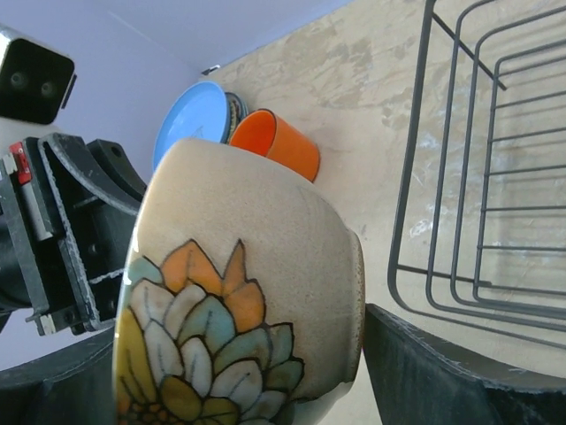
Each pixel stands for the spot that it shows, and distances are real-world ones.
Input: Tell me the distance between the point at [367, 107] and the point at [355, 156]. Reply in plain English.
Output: approx 6.2 cm
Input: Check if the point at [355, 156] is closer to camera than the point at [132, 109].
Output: yep
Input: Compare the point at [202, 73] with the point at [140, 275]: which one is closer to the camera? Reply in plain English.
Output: That would be the point at [140, 275].
